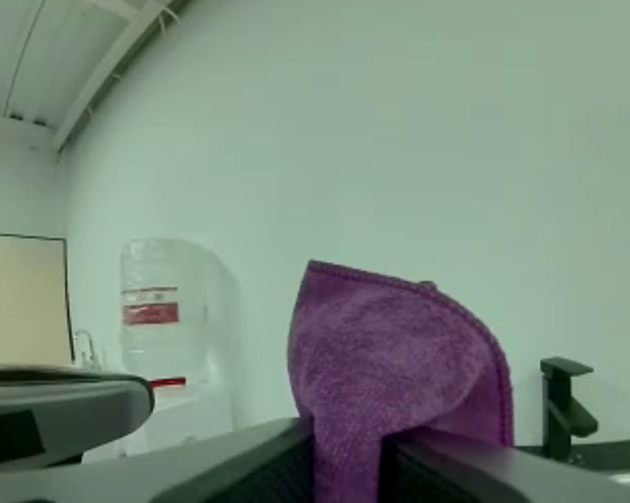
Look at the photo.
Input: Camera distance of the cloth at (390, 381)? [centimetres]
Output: roughly 8.7cm
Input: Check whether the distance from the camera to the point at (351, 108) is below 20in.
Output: nope
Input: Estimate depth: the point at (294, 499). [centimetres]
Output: roughly 7.9cm
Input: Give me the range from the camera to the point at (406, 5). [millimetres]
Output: roughly 698mm
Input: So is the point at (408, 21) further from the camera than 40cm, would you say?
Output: yep
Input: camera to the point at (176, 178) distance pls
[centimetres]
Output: roughly 122.9cm
